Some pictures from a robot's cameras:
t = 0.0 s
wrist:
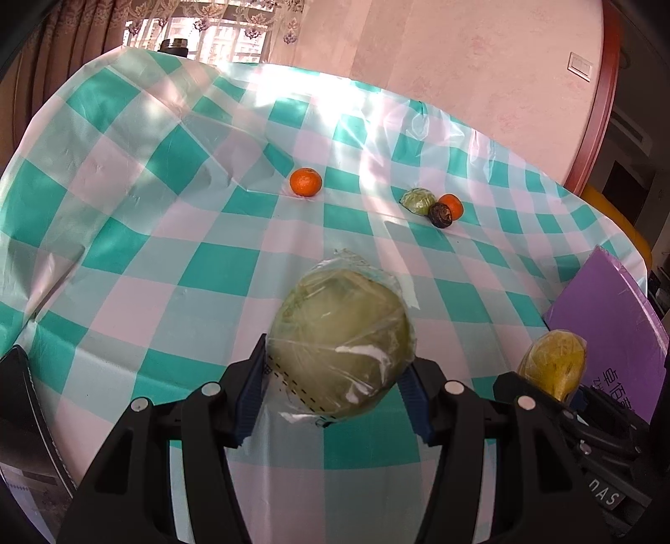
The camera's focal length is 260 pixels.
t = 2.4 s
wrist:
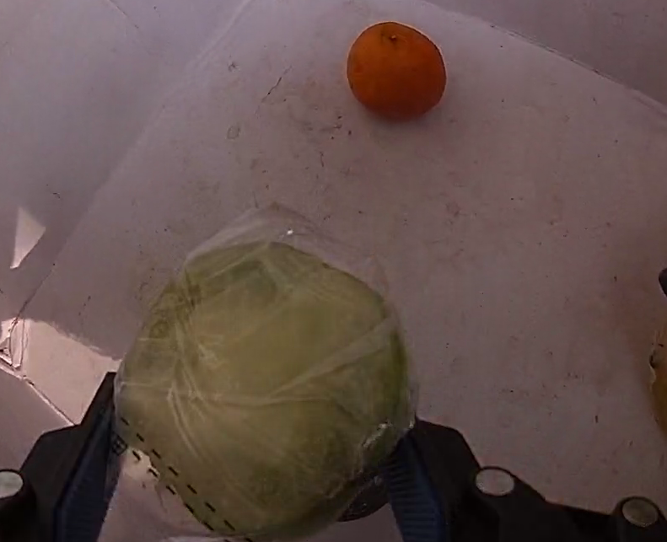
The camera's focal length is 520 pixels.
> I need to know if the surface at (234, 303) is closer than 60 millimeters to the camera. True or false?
False.
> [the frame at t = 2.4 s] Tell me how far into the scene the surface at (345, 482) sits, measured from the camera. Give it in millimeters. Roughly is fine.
That's 87 millimeters.
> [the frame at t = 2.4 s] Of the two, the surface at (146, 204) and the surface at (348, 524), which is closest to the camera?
The surface at (348, 524) is closest.
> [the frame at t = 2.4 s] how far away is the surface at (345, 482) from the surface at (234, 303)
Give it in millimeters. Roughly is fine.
Just about 40 millimeters.
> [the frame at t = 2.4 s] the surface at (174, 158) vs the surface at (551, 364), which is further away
The surface at (174, 158) is farther.
